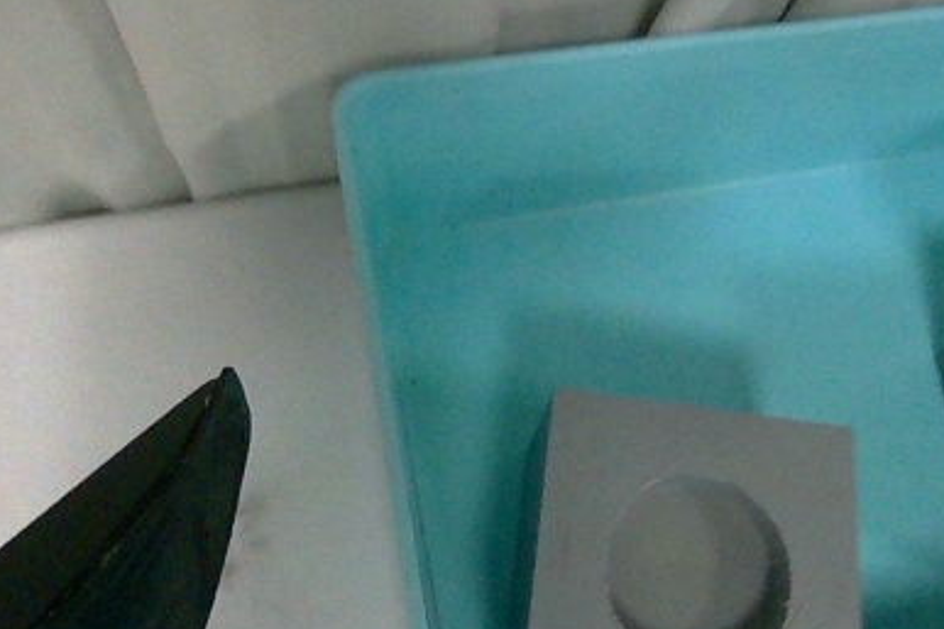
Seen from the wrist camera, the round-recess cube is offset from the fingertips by 3.2 cm to the right.
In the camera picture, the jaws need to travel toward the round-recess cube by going down.
